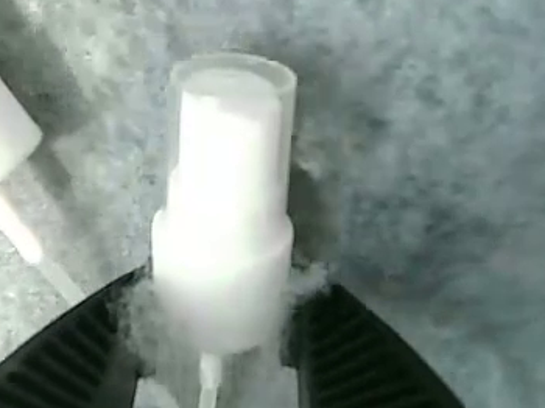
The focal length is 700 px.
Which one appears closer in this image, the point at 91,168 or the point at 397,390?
the point at 397,390

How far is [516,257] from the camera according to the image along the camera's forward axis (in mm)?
130

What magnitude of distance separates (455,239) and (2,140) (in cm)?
8.0

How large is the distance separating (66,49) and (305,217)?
51 mm

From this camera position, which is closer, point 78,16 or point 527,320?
point 78,16

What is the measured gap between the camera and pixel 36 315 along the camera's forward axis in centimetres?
13.5

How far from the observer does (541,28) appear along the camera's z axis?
0.114 metres

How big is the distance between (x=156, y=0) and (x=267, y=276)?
48 millimetres

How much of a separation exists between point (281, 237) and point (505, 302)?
49 millimetres

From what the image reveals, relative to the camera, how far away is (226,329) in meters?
0.112

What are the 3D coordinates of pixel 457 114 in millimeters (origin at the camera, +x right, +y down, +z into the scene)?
(30, -15, 120)

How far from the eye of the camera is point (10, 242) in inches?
5.07

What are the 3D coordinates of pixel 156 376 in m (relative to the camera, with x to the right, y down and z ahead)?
(-0.019, 0.029, 0.117)

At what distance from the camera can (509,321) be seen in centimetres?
13.6

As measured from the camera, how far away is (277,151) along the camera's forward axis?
10.3cm

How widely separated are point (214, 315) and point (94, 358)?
2.0cm

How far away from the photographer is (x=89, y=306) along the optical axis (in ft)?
0.380

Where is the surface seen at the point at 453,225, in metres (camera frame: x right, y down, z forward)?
(0.031, 0.004, 0.128)

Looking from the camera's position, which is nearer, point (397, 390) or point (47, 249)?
point (397, 390)

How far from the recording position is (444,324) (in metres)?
0.136

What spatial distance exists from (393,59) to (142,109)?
0.139ft
